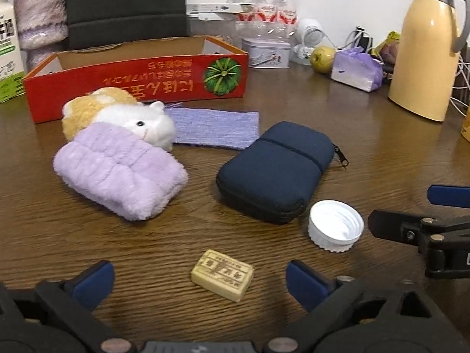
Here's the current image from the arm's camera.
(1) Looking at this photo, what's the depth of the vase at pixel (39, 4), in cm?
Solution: 40.9
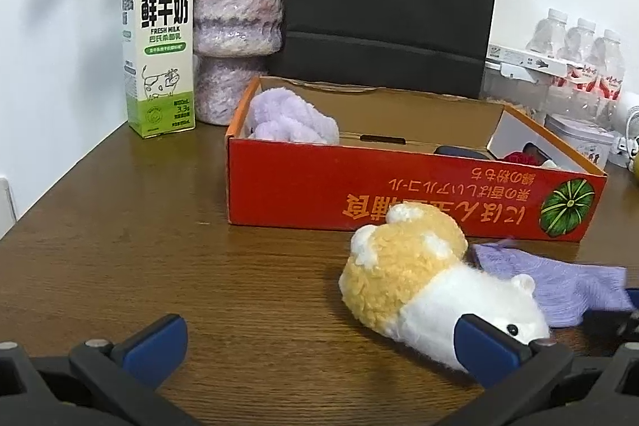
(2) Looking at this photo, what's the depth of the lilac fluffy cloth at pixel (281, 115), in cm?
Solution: 28.9
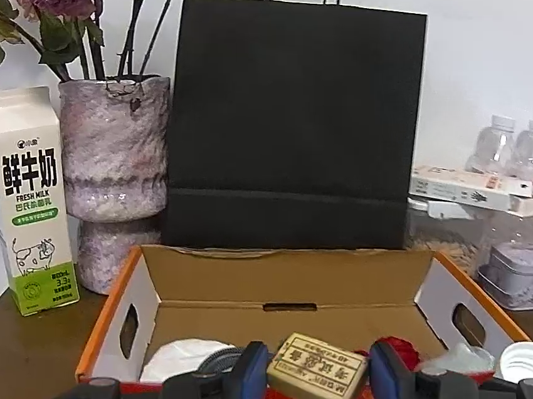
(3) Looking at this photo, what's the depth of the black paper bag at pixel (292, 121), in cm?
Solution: 45.4
